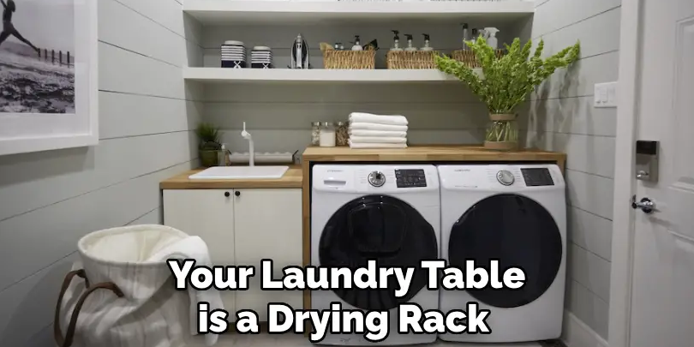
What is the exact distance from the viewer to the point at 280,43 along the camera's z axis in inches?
113

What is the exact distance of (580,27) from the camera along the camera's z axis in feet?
6.74

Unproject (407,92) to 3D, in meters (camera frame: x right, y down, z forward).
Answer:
(0.39, -0.52, 2.90)

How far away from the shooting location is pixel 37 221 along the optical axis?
1.35 metres

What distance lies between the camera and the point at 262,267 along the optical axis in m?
2.30

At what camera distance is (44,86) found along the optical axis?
1348mm

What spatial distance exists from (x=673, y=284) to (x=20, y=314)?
6.85ft

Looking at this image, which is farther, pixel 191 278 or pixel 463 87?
pixel 463 87

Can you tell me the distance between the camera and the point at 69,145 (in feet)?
4.75

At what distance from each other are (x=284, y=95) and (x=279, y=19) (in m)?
0.46

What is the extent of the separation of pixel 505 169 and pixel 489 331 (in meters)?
0.78

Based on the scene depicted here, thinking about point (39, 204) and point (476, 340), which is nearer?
point (39, 204)

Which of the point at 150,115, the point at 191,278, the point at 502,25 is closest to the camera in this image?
the point at 191,278

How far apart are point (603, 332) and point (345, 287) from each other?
1.13m

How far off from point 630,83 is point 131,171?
2037 millimetres

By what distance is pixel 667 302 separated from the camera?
1.60 metres

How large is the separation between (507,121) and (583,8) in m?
0.61

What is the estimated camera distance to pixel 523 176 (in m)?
2.15

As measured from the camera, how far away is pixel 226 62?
2.62m

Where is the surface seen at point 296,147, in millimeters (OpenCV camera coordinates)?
(-326, -167, 2921)

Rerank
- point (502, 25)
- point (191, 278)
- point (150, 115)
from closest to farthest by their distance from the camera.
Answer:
point (191, 278) → point (150, 115) → point (502, 25)

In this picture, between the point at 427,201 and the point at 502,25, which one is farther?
the point at 502,25

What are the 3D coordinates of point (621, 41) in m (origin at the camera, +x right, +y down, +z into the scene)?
(1.06, -0.51, 1.74)
